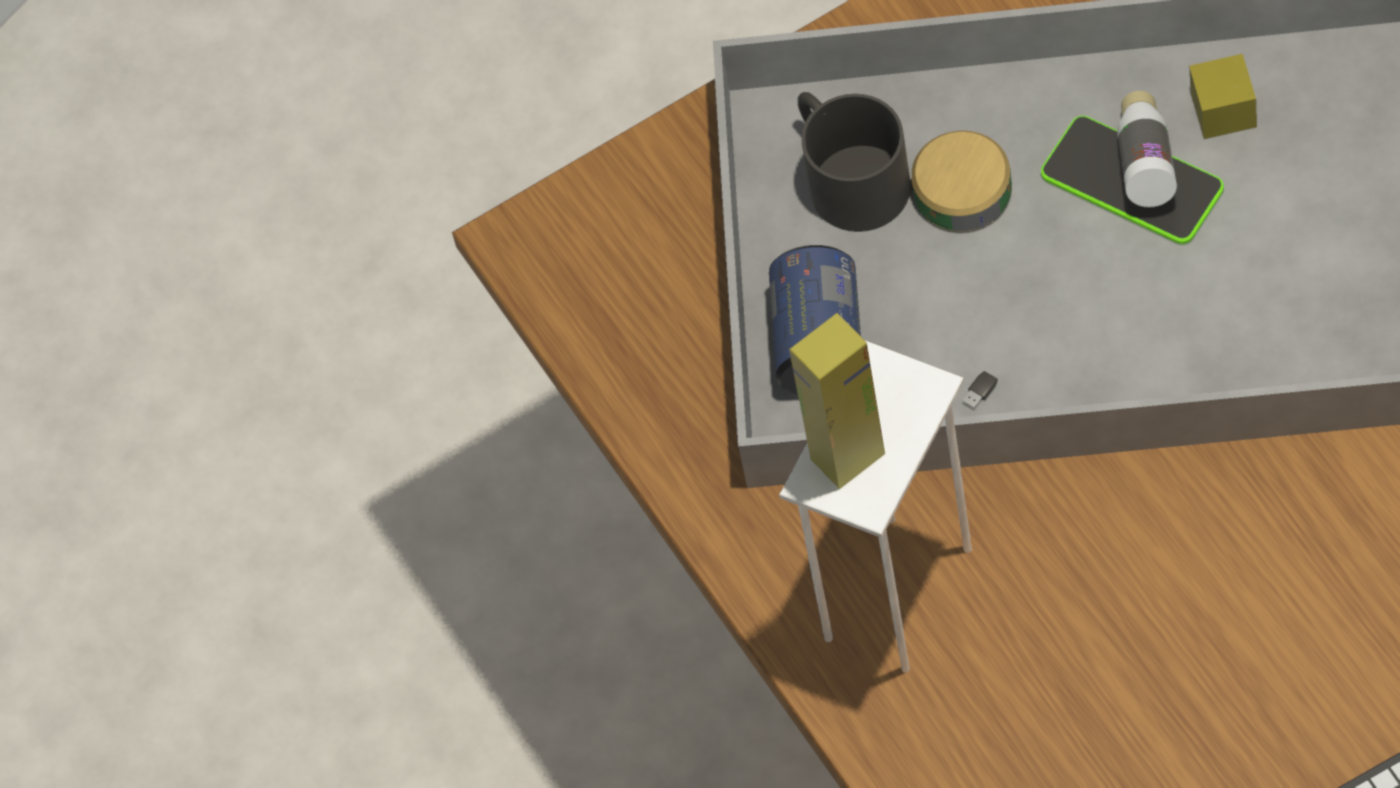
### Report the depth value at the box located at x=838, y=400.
4.10 m from the camera.

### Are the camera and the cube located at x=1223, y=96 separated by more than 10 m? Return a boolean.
False

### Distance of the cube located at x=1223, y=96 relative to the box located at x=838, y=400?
Somewhere around 0.67 m.

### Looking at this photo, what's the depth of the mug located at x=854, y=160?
The camera is 4.67 m from the mug located at x=854, y=160.

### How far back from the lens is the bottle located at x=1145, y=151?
Estimated at 4.57 m.

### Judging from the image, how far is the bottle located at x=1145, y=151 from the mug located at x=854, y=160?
Close to 0.26 m.

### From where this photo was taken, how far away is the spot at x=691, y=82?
It's about 5.50 m away.

